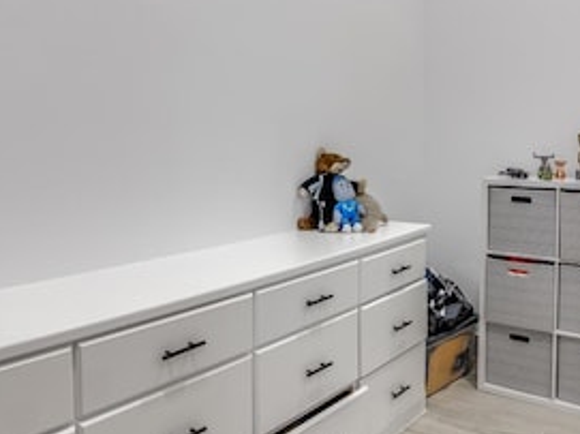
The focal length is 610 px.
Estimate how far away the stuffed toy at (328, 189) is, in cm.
250.0
